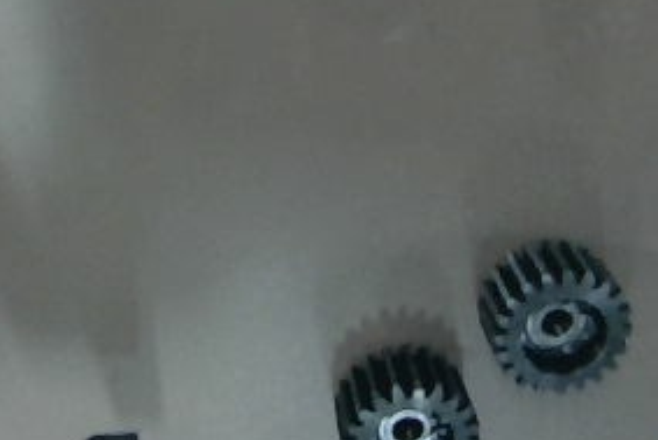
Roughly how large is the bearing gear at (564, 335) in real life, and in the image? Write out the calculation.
True size ≈ 2.3 cm
Opposite edges: (524, 248), (586, 383)
Size in pixels = √((586 - 524)² + (383 - 248)²) = 149 px
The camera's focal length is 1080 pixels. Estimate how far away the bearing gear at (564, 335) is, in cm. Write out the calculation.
Depth = focal length × true size / size in pixels = 1080 × 2.3 / 149 = 16.7 cm
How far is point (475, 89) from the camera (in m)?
0.160
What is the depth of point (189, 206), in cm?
16.2
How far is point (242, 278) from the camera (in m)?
0.167
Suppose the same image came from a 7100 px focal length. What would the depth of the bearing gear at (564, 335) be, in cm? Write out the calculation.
Depth = focal length × true size / size in pixels = 7100 × 2.3 / 149 = 109.6 cm
